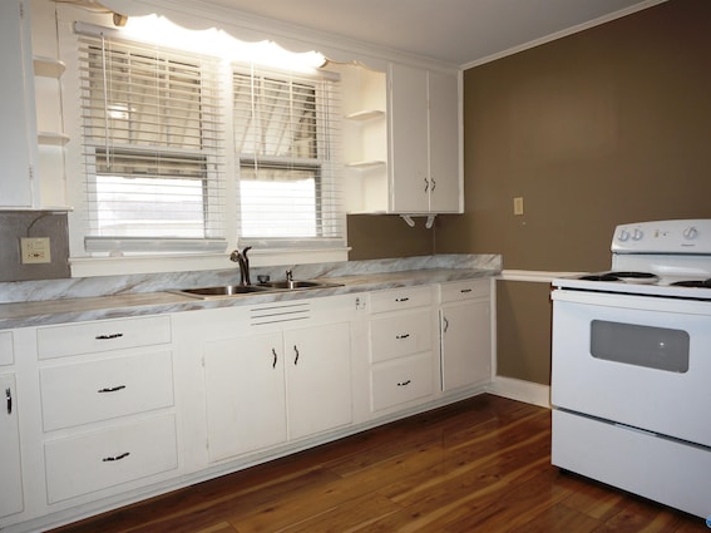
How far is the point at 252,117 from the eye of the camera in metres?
3.12

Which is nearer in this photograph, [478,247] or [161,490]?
[161,490]

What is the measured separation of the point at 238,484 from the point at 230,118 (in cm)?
195

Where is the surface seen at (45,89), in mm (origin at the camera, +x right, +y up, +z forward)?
(-1449, 827, 2477)

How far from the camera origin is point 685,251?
2.50m

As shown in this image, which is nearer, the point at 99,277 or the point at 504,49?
the point at 99,277

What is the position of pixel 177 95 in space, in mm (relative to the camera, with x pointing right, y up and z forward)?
(-966, 925, 2871)

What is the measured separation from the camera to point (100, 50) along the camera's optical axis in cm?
262

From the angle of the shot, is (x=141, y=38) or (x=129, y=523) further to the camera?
(x=141, y=38)

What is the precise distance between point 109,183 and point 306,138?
1.25 m

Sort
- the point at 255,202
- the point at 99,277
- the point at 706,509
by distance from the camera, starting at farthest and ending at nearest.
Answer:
the point at 255,202 → the point at 99,277 → the point at 706,509

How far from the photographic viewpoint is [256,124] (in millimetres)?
3149

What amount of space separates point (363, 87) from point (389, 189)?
0.76 m

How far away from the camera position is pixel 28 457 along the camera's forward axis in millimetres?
1994

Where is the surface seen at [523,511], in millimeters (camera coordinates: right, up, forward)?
(692, -1007, 2175)

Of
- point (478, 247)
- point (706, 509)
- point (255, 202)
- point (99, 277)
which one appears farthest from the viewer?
point (478, 247)

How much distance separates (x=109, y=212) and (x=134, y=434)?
1.13 meters

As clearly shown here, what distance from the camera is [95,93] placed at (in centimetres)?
262

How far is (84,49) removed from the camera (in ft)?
8.43

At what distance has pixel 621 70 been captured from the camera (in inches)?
118

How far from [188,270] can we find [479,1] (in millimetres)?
2089

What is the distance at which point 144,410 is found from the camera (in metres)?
2.24

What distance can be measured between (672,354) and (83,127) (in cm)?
284
